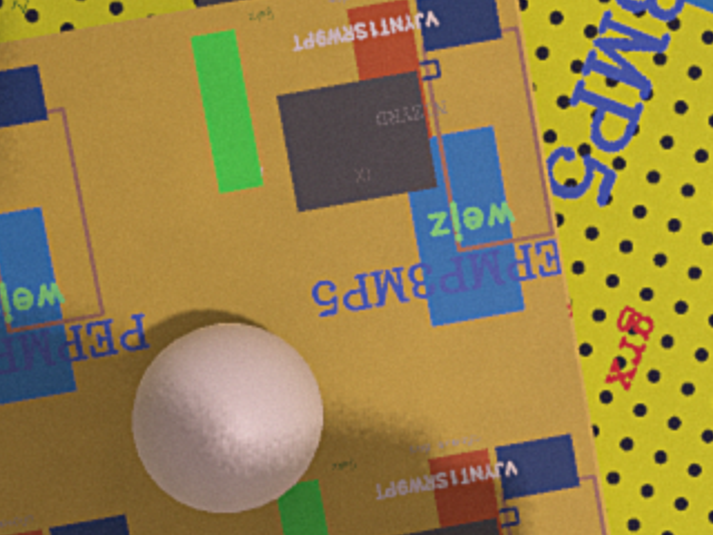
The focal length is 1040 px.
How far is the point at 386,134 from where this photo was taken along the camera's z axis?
24.0 cm

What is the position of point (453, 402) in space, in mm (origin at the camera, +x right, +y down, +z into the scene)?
(23, 31, 242)

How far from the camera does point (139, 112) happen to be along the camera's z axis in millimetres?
242

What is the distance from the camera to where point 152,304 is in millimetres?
244

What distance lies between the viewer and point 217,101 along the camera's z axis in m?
0.242

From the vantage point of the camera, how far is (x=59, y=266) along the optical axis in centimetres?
24.5

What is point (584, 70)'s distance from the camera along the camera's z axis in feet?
0.827

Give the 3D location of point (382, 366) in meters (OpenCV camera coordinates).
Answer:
(0.006, 0.023, 0.243)

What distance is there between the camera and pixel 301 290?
24.3cm

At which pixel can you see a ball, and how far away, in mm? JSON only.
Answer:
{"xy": [228, 417], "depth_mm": 205}

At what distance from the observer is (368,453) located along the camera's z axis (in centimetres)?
24.4

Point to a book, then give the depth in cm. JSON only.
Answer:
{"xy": [313, 232], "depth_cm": 24.2}
